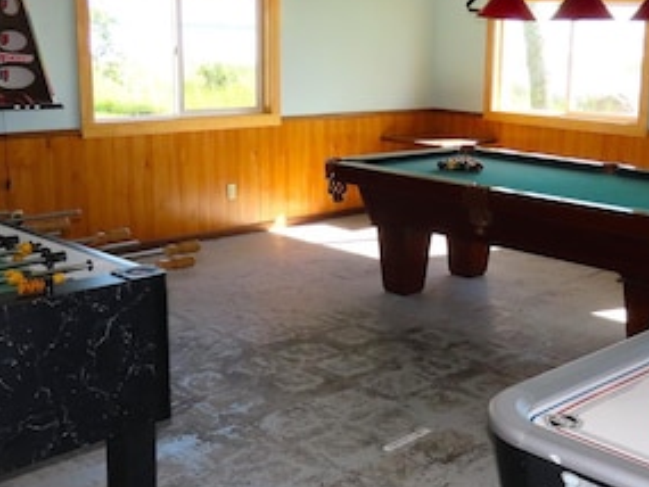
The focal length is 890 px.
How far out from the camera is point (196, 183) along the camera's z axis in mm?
6684

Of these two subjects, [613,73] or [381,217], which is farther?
[613,73]

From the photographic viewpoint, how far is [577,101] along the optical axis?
7.06 meters

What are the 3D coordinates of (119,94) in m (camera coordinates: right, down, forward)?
(-1.37, -1.02, 6.31)

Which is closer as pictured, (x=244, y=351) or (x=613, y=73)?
(x=244, y=351)

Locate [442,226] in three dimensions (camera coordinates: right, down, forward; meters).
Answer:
(0.65, -0.09, 4.83)

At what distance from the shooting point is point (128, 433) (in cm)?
247

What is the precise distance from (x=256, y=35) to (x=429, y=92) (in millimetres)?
1922

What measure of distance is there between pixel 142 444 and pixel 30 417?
1.12 ft

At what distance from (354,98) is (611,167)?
3.03m

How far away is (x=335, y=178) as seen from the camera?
17.3 ft

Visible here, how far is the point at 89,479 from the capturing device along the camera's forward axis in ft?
10.6

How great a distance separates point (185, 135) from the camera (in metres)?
6.56

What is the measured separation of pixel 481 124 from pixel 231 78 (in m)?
2.23

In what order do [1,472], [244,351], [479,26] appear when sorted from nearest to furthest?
[1,472], [244,351], [479,26]

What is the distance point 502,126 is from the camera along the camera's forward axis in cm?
755

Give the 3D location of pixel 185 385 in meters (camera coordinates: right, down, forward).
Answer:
(-0.58, 0.61, 3.99)

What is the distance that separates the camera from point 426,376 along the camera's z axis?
403 cm

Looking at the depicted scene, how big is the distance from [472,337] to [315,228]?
2907mm

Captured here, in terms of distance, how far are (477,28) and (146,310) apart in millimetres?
5894

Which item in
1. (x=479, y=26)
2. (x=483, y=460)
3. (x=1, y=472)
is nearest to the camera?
(x=1, y=472)

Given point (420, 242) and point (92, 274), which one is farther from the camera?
point (420, 242)

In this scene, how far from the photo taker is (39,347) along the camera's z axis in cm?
225
